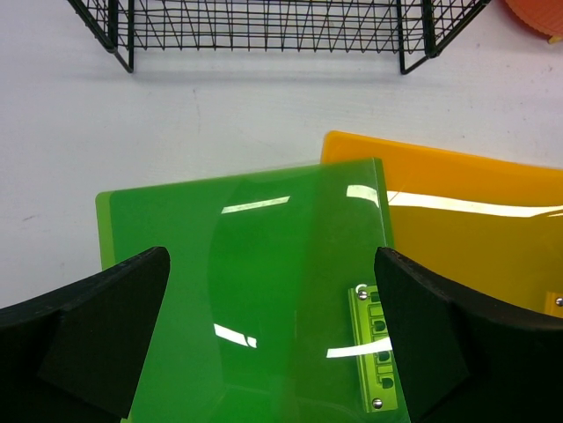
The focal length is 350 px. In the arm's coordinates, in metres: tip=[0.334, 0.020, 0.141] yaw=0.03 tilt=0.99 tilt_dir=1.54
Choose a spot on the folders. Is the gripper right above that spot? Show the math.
Folders: at (255, 256)
Going straight down, the gripper lands at: (263, 253)
Error right in the picture ≈ -0.006 m
Error up in the picture ≈ -0.002 m
Picture right, in the arm's axes = (cos(yaw), sin(yaw)) = (cos(0.03), sin(0.03)) = (1.000, 0.030)
Picture up, in the arm's axes = (-sin(yaw), cos(yaw)) = (-0.030, 1.000)
Move = error right × picture right + error up × picture up = -0.006 × (1.000, 0.030) + (-0.002) × (-0.030, 1.000) = (-0.006, -0.002) m
Goal = tip + move = (0.334, 0.020) + (-0.006, -0.002) = (0.328, 0.018) m
Distance to move = √((-0.006)² + (-0.002)²) = 0.006 m
Lined up (within 0.02 m)? 0.006 < 0.02, so yes
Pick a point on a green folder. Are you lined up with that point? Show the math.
Green folder: at (264, 300)
Going straight down, the gripper lands at: (263, 253)
Error right in the picture ≈ 0.001 m
Error up in the picture ≈ -0.038 m
Picture right, in the arm's axes = (cos(yaw), sin(yaw)) = (cos(0.03), sin(0.03)) = (1.000, 0.030)
Picture up, in the arm's axes = (-sin(yaw), cos(yaw)) = (-0.030, 1.000)
Move = error right × picture right + error up × picture up = 0.001 × (1.000, 0.030) + (-0.038) × (-0.030, 1.000) = (0.002, -0.038) m
Goal = tip + move = (0.334, 0.020) + (0.002, -0.038) = (0.336, -0.018) m
Distance to move = √(0.002² + (-0.038)²) = 0.038 m
Lined up (within 0.02 m)? 0.038 ≥ 0.02, so no
